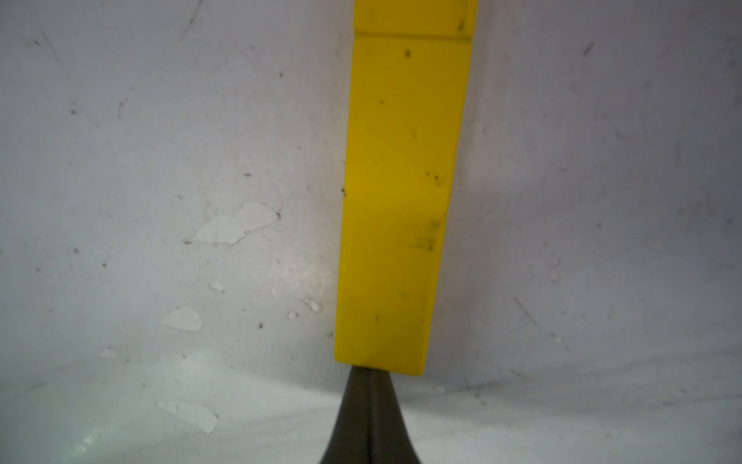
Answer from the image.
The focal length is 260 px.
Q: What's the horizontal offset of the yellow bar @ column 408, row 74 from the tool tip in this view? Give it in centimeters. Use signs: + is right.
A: 1.0
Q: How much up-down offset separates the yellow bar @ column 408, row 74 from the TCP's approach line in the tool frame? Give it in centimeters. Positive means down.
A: -9.1
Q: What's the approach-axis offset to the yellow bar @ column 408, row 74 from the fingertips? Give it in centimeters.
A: 1.3
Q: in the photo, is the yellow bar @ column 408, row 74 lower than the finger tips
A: no
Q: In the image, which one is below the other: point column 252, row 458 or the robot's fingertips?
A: point column 252, row 458
